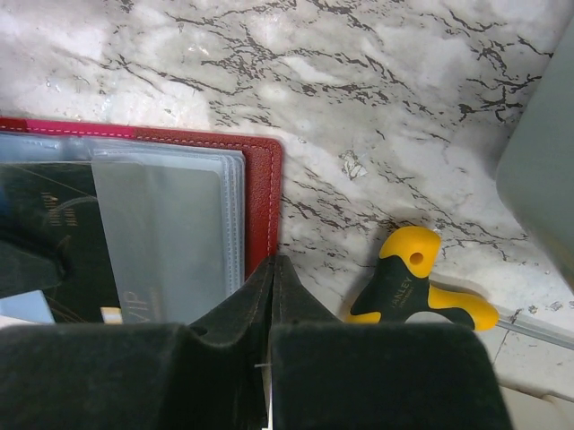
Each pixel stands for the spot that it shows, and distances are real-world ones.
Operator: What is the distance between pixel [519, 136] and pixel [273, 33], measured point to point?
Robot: Roughly 0.086 metres in a straight line.
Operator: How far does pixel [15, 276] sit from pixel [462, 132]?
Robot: About 0.176 metres, straight-line.
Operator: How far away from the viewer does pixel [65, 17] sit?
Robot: The camera is 0.123 metres from pixel [65, 17].
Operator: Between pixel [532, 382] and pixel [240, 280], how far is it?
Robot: ~0.146 metres
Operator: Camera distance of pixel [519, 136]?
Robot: Roughly 0.107 metres from the viewpoint.
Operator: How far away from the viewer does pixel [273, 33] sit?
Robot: Roughly 0.118 metres from the viewpoint.
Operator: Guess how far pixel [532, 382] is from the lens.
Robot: I'd say 0.165 metres.
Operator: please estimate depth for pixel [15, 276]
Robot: Estimated at 0.135 metres.
